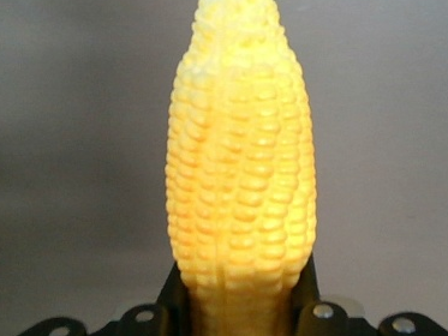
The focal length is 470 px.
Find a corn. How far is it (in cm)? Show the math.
Location: (240, 147)
Edges: (166, 166), (314, 166)
Size in the image = 314 − 166 = 148 px
True size ≈ 3.8 cm
Depth = focal length × true size ÷ size in the image = 470 × 3.8 ÷ 148 = 12.1 cm
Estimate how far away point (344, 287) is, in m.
0.37
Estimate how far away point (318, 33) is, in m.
0.31
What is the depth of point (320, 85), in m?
0.32
